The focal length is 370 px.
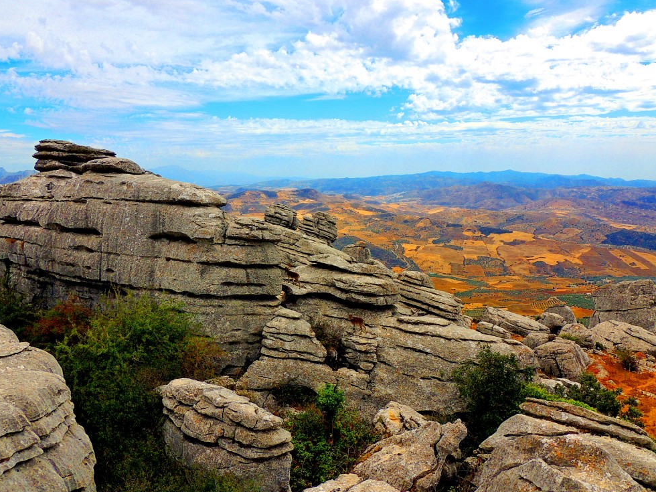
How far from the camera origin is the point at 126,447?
16.1m

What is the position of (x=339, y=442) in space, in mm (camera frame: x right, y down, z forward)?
(531, 9394, 17717)

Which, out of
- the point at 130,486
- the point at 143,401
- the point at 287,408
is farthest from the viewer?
the point at 287,408

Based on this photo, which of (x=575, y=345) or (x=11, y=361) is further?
(x=575, y=345)

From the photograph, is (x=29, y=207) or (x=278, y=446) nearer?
(x=278, y=446)

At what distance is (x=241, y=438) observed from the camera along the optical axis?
14.8 metres

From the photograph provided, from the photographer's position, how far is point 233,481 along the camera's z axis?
1395 cm

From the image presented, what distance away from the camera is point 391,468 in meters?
14.4

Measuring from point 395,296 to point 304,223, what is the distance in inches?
859

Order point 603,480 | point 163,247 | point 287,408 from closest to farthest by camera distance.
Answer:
1. point 603,480
2. point 287,408
3. point 163,247

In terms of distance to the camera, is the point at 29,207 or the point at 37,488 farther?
the point at 29,207

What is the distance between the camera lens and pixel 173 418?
16.3 metres

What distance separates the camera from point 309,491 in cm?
1267

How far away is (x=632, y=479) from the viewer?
9963mm

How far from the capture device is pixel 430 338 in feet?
79.0

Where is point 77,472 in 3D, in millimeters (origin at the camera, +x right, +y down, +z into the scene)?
(-8730, 7915, 13084)

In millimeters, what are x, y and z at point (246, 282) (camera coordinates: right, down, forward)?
(-5514, 2494, 25089)

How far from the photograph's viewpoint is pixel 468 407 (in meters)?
21.1

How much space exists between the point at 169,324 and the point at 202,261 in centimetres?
454

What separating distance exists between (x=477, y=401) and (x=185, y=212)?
2100 cm

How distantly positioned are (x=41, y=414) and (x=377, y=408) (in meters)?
16.7

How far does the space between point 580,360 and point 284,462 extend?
29.6m

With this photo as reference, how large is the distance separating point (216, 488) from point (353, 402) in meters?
10.7
